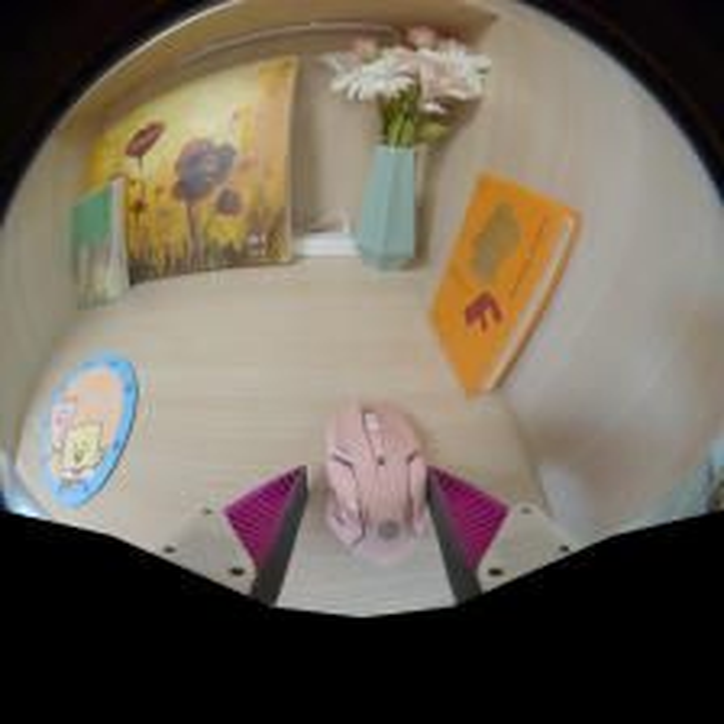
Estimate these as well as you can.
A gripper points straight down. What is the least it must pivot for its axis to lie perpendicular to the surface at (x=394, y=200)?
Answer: 82°.
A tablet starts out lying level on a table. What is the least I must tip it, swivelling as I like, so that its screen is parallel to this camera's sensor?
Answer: 46°.
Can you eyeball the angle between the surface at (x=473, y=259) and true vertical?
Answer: 7°.
